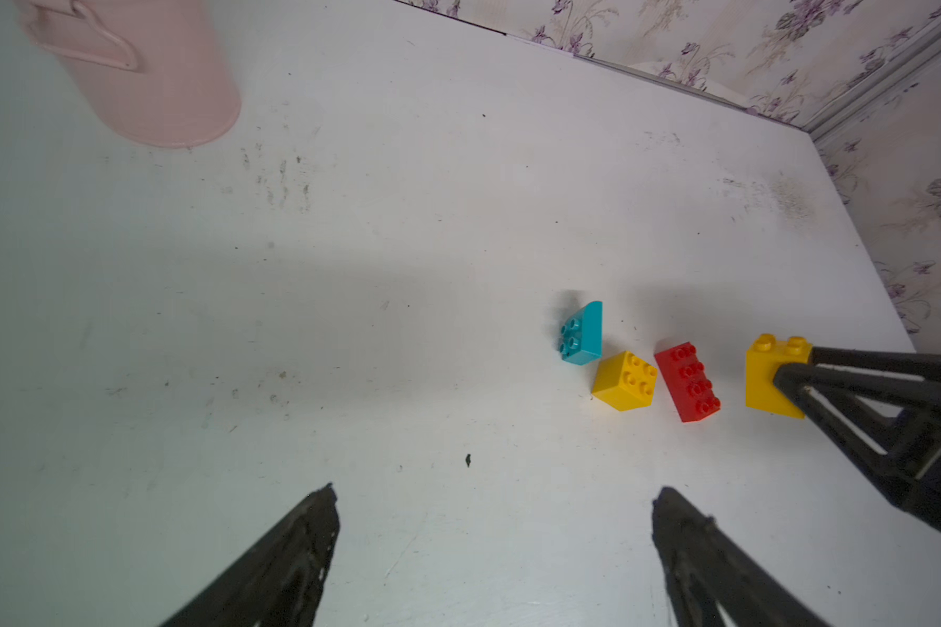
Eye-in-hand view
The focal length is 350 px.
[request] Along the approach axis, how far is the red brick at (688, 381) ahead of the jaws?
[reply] 20.4 cm
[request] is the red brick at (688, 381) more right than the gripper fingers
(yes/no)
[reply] Yes
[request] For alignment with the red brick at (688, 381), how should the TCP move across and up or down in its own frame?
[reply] 18.1 cm right and 12.0 cm down
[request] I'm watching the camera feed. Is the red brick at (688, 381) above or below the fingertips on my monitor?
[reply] Above
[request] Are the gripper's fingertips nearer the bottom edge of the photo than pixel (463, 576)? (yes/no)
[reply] No
